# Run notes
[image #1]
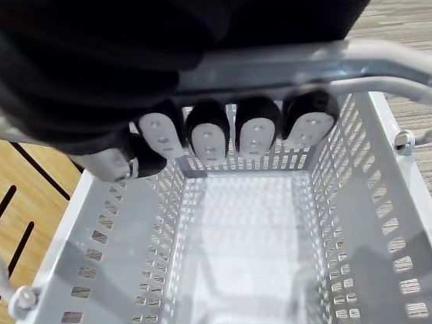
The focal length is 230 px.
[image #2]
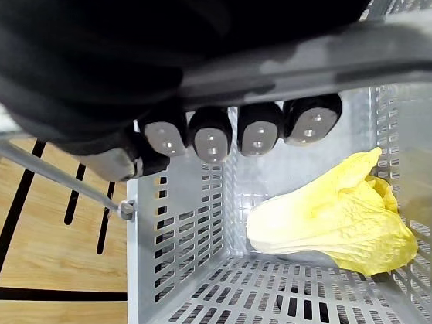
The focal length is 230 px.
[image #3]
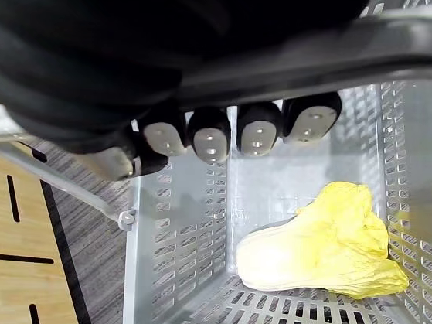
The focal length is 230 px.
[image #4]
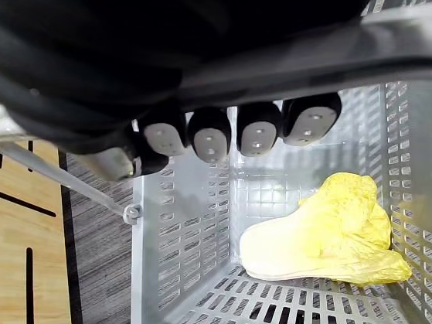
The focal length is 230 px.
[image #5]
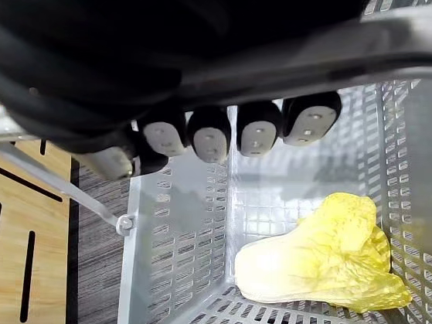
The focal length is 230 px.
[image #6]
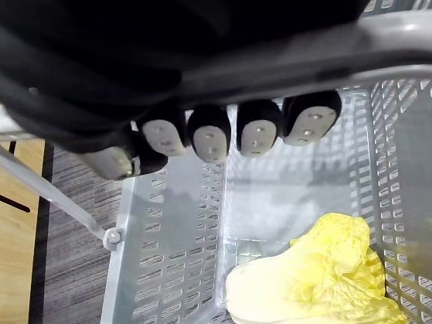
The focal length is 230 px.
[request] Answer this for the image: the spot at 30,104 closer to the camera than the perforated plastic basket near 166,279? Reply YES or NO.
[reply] YES
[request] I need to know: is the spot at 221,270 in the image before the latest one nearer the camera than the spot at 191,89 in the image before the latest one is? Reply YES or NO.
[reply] NO
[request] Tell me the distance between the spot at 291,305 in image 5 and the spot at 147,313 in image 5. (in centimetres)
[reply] roughly 15.2 centimetres
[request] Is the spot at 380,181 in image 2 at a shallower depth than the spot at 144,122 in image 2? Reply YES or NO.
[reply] NO
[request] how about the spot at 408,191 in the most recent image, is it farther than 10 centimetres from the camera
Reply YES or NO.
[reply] YES
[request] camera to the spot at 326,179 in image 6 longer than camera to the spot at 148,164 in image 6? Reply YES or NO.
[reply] YES
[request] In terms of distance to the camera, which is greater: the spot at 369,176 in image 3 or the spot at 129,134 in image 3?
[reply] the spot at 369,176 in image 3
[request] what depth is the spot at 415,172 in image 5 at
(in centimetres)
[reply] roughly 20.5 centimetres
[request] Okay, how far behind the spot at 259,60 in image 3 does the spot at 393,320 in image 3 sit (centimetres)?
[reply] roughly 15.8 centimetres
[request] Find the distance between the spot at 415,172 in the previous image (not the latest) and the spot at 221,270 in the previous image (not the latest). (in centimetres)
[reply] roughly 23.3 centimetres
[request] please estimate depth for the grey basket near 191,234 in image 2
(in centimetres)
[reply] roughly 28.1 centimetres
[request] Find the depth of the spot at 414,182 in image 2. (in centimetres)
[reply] roughly 19.4 centimetres
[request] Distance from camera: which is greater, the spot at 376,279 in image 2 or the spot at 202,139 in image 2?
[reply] the spot at 376,279 in image 2
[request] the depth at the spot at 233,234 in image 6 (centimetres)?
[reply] roughly 32.7 centimetres
